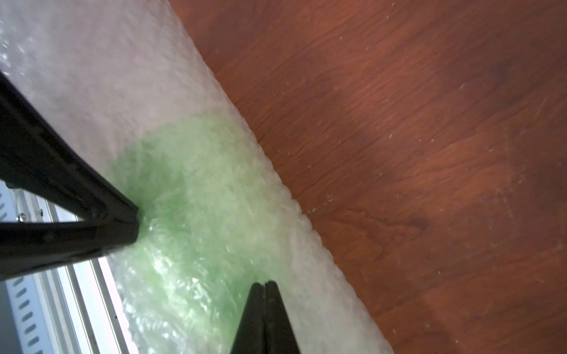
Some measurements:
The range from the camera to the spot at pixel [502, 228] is five inches.
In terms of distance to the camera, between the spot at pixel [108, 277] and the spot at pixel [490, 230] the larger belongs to the spot at pixel [108, 277].
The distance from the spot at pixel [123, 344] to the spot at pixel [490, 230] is eleven inches.
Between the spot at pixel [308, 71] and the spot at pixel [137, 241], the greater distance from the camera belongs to the spot at pixel [308, 71].
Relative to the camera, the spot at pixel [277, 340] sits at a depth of three inches.
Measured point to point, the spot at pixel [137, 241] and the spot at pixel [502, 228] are seven inches apart.
